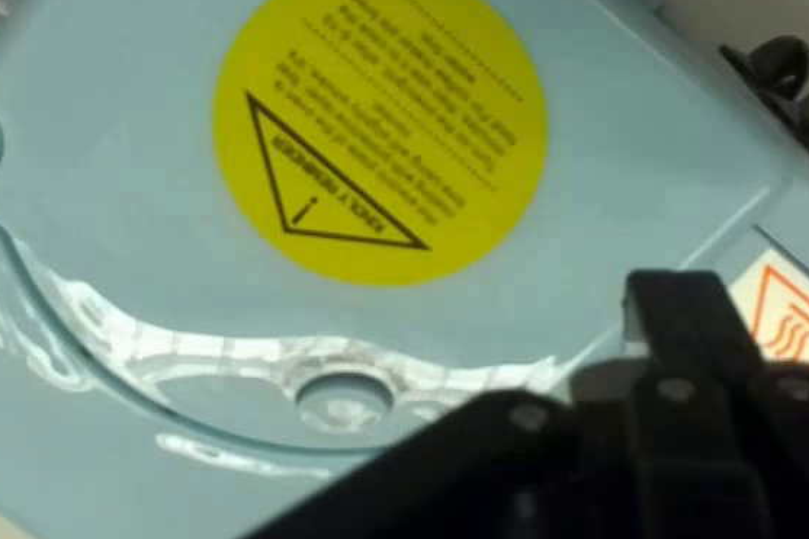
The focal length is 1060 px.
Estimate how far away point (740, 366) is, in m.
0.137
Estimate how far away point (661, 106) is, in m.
0.207
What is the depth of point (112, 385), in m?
0.233
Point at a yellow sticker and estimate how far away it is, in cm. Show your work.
Position in the image: (381, 96)
Opposite edges: (212, 124), (546, 124)
Size in the image = 546 - 212 = 334 px
True size ≈ 6.6 cm
Distance from the camera = focal length * true size / size in the image = 1060 * 6.6 / 334 = 20.9 cm
